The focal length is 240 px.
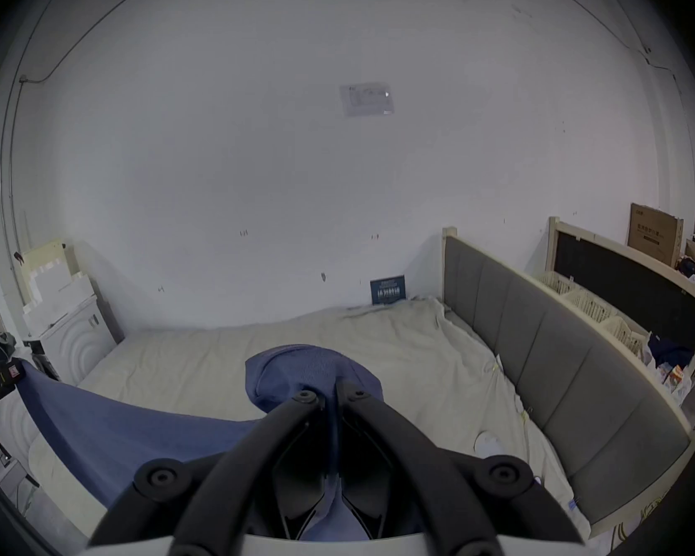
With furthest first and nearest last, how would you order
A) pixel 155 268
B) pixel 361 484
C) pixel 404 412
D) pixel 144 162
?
pixel 155 268
pixel 144 162
pixel 404 412
pixel 361 484

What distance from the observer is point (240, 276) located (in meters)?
1.11

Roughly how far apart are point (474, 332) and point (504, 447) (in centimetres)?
42.3

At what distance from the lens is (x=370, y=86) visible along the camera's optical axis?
831 millimetres

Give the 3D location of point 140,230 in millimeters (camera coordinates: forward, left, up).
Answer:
(977, 1156, 268)

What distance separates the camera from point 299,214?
1033mm

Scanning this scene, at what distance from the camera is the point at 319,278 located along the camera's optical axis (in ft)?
3.75

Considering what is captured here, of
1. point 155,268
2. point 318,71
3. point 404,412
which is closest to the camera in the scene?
point 404,412

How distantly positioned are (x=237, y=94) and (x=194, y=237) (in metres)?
0.73

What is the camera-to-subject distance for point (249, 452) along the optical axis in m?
0.05

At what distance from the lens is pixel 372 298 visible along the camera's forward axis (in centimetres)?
120.1

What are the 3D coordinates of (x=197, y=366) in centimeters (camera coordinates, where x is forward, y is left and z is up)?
(84.3, 64.4, -38.6)

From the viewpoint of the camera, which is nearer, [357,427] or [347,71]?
[357,427]

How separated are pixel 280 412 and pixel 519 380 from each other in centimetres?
70.4

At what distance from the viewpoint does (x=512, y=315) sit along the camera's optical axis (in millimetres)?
558

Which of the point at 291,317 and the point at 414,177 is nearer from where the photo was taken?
the point at 414,177

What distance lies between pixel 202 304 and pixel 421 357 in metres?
1.14

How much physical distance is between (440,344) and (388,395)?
0.28 meters

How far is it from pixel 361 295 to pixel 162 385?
3.374ft

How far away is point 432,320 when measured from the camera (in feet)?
3.04

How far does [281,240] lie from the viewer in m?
1.07

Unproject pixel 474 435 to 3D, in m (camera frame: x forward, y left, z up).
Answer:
(0.447, -0.318, -0.385)
